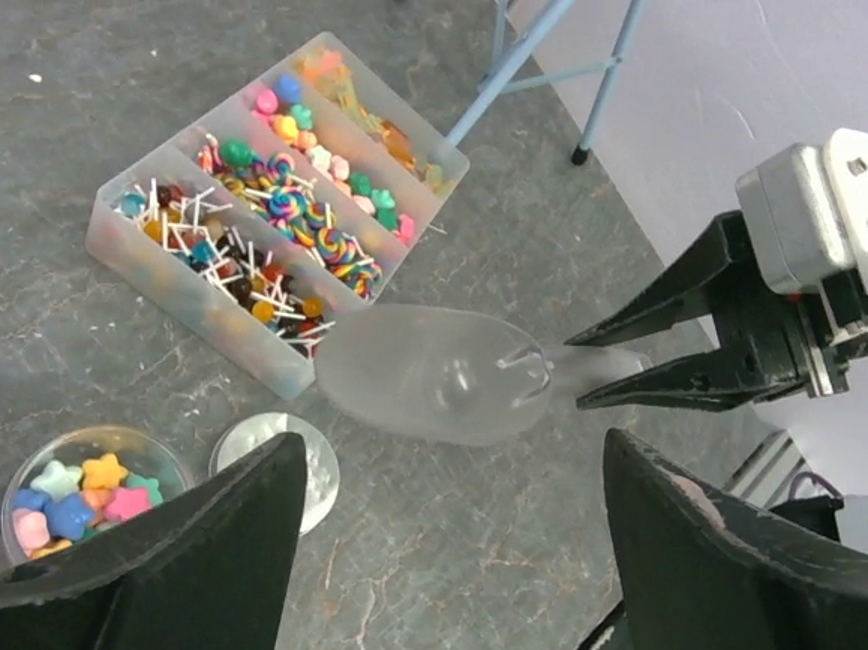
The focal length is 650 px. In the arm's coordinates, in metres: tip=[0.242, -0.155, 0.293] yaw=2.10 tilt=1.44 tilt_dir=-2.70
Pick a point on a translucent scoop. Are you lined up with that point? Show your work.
Translucent scoop: pixel (434, 373)
Going straight down, the gripper lands at: (174, 618)
Offset right in the picture ≈ 0.053 m
Offset up in the picture ≈ 0.080 m
Picture right, in the arm's axes = (cos(yaw), sin(yaw)) = (cos(2.10), sin(2.10)) = (-0.505, 0.863)
Picture up, in the arm's axes = (-sin(yaw), cos(yaw)) = (-0.863, -0.505)
Move = offset right × picture right + offset up × picture up = 0.053 × (-0.505, 0.863) + 0.080 × (-0.863, -0.505) = (-0.096, 0.005) m
Target = tip + move = (0.242, -0.155) + (-0.096, 0.005) = (0.146, -0.150) m
Distance to move = √((-0.096)² + 0.005²) = 0.096 m
Lined up (within 0.02 m)? 0.096 ≥ 0.02, so no
